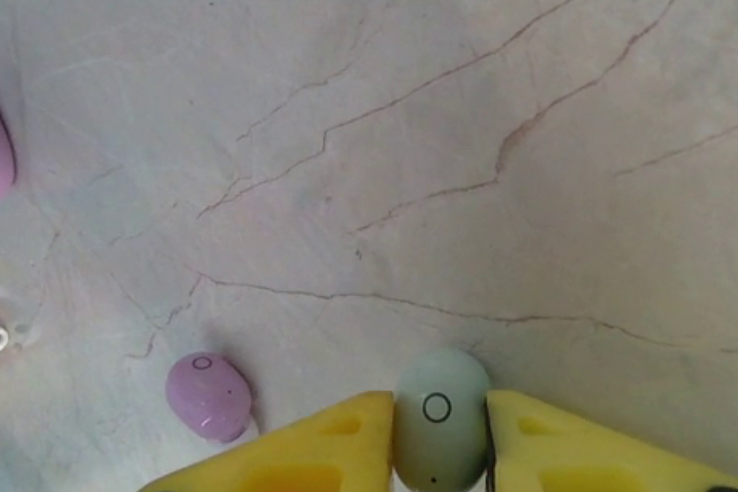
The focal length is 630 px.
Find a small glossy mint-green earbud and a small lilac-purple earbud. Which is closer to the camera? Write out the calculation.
Small glossy mint-green earbud: pixel (439, 433), depth ~ 8.3 cm
Small lilac-purple earbud: pixel (209, 394), depth ~ 14.0 cm
Depths: 8.3 < 14.0
Closer to the camera: small glossy mint-green earbud
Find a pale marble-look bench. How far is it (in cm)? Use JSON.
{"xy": [600, 41], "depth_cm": 7.3}
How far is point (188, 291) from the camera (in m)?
0.154
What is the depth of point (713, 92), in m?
0.067
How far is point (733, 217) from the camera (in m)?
0.070
